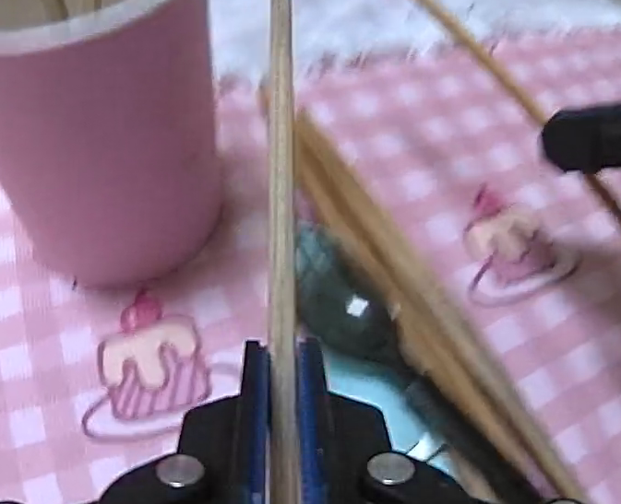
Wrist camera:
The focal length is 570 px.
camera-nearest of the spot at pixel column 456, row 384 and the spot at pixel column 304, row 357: spot at pixel column 304, row 357
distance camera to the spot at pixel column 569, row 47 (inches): 12
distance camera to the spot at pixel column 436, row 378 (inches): 7
